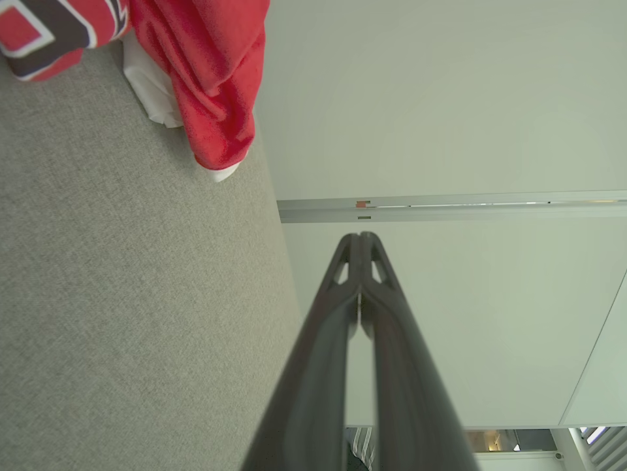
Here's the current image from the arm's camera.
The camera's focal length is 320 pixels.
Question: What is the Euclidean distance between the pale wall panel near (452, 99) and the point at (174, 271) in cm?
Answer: 63.9 cm

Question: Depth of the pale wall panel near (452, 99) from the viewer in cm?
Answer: 63.3 cm

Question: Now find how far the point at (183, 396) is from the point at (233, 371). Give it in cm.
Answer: 7.8 cm

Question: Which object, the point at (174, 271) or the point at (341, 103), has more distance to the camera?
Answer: The point at (341, 103)

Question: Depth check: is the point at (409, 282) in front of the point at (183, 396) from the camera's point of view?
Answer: No

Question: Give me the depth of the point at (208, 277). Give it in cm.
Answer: 28.6 cm

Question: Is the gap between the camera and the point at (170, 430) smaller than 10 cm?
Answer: No

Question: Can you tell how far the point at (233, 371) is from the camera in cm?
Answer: 33.2 cm

